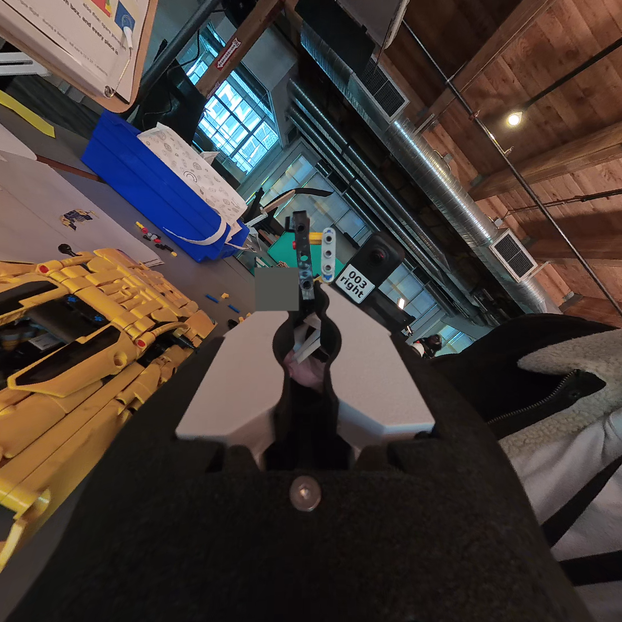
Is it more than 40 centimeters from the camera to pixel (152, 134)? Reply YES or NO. YES
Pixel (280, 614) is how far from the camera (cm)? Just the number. 3.7
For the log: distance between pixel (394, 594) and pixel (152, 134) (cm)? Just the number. 72.5
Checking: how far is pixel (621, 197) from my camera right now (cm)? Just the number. 261.8
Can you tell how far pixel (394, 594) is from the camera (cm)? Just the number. 3.9
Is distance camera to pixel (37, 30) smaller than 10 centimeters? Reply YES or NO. NO
